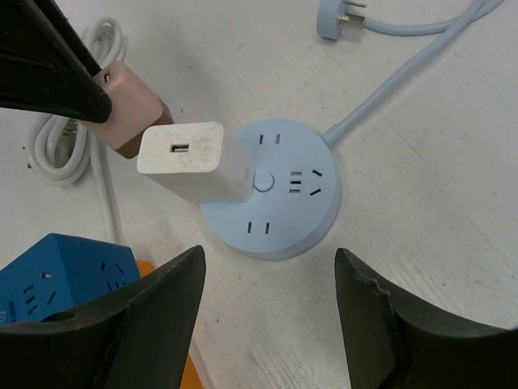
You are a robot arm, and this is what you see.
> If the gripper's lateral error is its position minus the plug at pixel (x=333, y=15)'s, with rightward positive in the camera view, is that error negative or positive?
Negative.
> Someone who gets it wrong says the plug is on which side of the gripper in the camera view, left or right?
Left.
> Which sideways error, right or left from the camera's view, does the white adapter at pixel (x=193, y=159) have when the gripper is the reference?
Left.
